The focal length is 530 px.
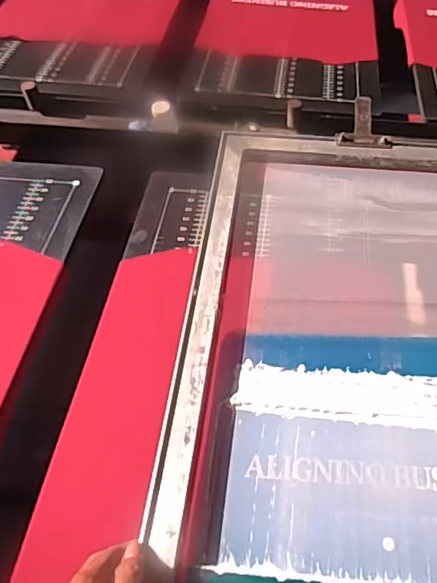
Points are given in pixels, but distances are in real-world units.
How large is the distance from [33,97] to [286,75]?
46.9 centimetres

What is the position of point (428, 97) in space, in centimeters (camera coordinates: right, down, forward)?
(40.6, -37.5, 93.7)

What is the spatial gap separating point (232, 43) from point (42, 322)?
72.6 centimetres

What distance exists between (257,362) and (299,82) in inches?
24.65

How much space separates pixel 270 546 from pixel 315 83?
80.3 cm

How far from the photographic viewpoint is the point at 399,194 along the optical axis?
0.71 m

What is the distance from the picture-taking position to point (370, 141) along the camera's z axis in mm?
738

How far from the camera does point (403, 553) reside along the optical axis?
1.693 ft

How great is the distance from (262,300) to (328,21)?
0.81m

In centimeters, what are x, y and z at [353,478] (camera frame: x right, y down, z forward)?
(13.8, 18.5, 55.1)

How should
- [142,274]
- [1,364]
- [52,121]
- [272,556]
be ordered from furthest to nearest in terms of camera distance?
1. [52,121]
2. [142,274]
3. [1,364]
4. [272,556]

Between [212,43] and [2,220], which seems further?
[212,43]

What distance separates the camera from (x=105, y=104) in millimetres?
986

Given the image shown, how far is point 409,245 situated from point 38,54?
2.835 feet

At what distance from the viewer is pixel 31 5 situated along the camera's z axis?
46.70 inches

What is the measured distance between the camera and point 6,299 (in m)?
0.76

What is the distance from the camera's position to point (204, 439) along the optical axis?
586 mm

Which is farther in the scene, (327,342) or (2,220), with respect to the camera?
(2,220)

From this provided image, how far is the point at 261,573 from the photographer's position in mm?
519

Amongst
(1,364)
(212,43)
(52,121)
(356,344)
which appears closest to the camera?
(356,344)

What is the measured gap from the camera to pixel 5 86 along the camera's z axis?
104.7 centimetres

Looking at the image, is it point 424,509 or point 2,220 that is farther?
point 2,220

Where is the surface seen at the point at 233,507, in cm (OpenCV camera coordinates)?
(1.8, 20.5, 55.4)
